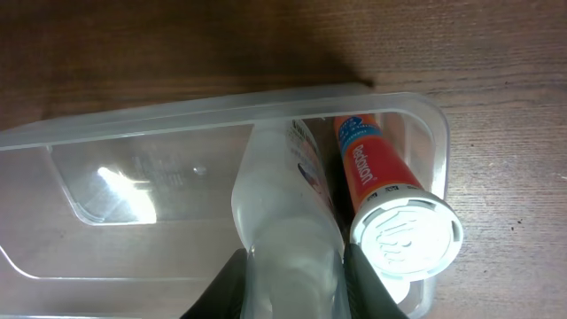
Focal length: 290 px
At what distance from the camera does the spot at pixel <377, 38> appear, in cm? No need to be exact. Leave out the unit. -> 19
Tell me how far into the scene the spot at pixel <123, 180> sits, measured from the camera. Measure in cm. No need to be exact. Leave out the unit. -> 27
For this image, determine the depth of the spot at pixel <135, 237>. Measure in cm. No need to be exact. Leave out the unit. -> 30
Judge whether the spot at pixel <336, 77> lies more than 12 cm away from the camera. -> yep
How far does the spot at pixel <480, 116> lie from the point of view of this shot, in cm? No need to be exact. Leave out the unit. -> 21
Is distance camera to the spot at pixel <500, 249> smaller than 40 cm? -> yep
